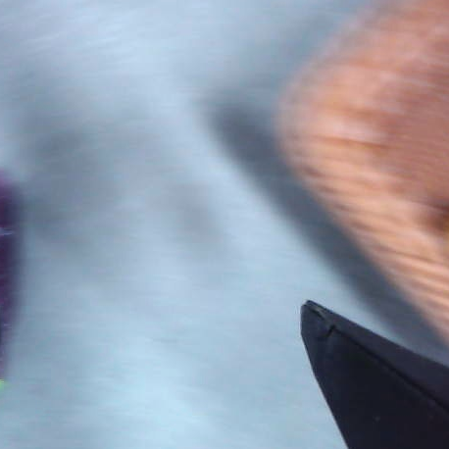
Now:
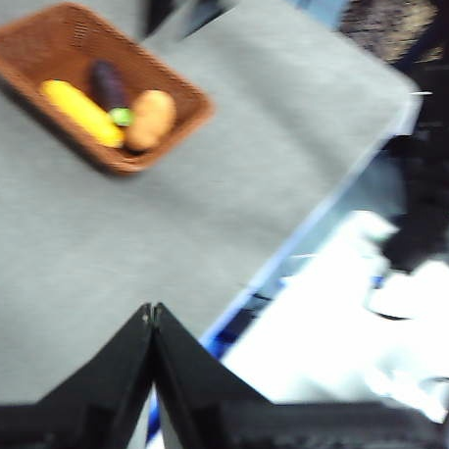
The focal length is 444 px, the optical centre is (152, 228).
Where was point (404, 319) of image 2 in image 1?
out of view
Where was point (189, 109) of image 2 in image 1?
out of view
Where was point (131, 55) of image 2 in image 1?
out of view
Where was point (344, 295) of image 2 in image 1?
out of view
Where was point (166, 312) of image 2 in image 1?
on the gripper
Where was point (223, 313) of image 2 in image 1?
out of view
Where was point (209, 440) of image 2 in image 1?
on the gripper
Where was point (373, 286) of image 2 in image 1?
out of view
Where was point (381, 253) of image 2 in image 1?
out of view
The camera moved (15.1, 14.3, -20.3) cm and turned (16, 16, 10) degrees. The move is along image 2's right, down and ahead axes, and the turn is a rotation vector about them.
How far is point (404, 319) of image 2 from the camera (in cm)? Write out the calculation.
Same point in image 1: out of view, so can't triangulate
Depth ≈ 55.1 cm
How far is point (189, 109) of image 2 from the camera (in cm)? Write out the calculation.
Same point in image 1: out of view, so can't triangulate
Depth ≈ 63.0 cm
